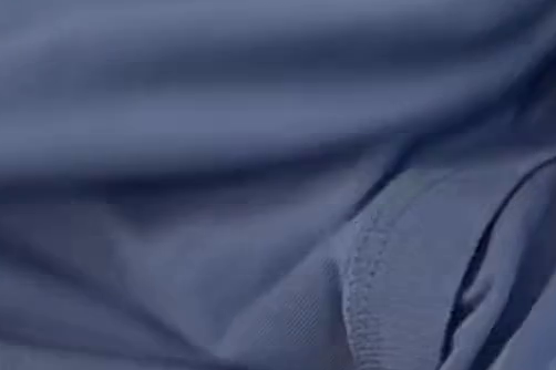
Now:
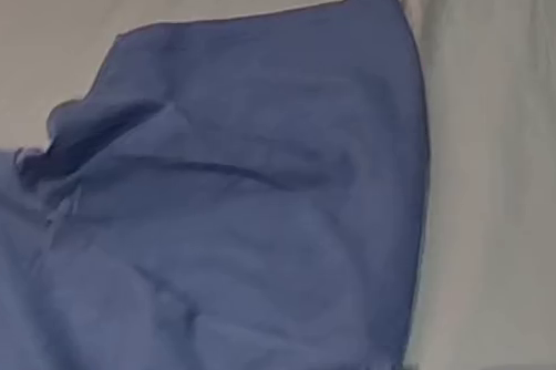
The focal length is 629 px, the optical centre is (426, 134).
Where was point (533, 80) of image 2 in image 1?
out of view
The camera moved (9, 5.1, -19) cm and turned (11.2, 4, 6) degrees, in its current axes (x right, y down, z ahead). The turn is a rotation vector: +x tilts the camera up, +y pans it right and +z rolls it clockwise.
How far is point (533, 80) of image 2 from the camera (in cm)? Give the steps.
In image 1: out of view, so can't triangulate
Estimated depth ≈ 33.1 cm
